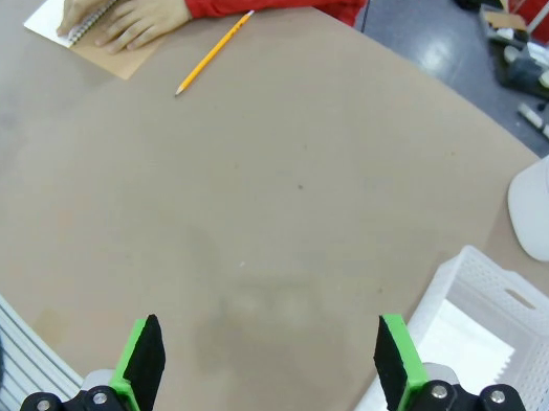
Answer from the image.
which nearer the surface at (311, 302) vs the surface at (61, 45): The surface at (311, 302)
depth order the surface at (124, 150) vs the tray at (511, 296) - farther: The surface at (124, 150)
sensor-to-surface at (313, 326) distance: 40.9 cm
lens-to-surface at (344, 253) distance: 43.0 cm
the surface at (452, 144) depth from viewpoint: 47.1 cm
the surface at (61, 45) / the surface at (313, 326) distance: 55.5 cm
